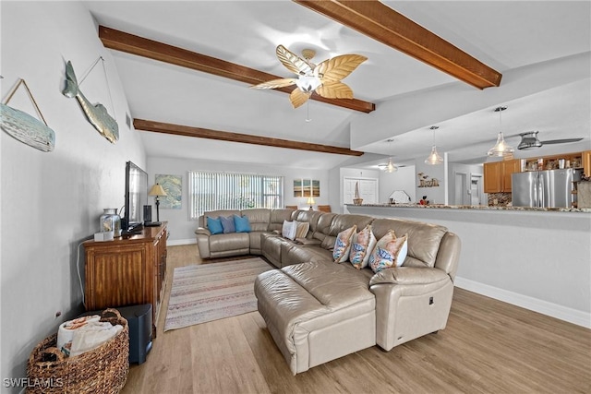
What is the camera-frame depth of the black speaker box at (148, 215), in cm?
348.2
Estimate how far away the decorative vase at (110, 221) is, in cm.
196.9
